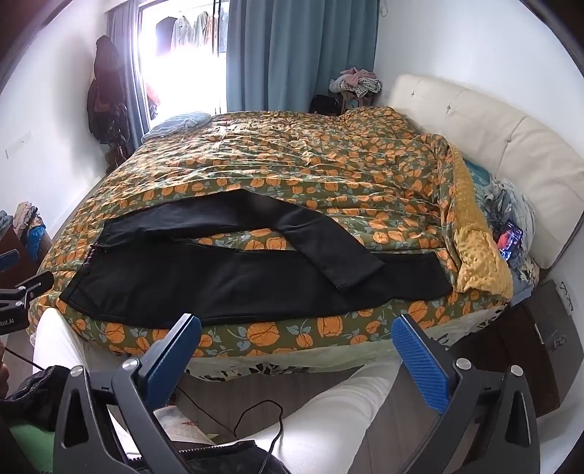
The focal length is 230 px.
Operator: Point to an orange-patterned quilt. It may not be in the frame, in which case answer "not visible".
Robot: <310, 168>
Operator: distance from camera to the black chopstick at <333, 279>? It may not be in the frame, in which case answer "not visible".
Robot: not visible
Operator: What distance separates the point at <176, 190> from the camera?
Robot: It's roughly 66.7cm from the lens.
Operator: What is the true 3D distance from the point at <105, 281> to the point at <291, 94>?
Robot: They're about 246.4cm apart.
